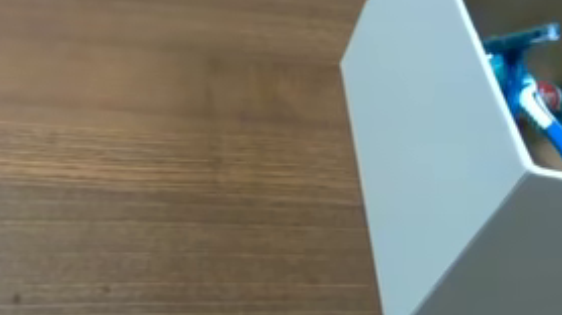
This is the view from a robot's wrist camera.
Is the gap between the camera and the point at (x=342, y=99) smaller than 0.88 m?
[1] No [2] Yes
2

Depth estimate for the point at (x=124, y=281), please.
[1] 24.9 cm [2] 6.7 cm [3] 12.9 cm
1

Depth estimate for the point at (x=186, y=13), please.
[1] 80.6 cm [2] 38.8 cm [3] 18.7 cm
2

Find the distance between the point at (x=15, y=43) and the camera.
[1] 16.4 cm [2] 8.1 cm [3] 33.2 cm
3

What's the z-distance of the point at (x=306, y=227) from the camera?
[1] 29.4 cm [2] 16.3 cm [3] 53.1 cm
1

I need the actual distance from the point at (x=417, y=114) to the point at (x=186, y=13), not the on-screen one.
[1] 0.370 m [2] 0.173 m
2

